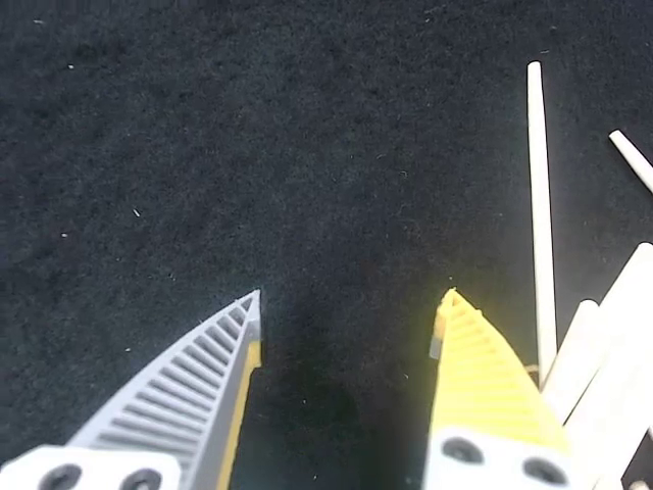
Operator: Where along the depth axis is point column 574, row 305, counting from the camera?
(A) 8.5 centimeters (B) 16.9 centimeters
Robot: B
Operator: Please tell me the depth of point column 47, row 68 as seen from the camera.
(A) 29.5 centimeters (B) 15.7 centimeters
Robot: B
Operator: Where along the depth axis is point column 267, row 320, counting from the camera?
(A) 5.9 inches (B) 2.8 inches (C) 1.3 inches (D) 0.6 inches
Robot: A
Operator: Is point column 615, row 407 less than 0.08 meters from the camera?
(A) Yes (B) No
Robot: B
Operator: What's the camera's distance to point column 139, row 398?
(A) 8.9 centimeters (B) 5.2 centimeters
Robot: A
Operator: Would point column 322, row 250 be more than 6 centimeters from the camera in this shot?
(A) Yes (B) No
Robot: A
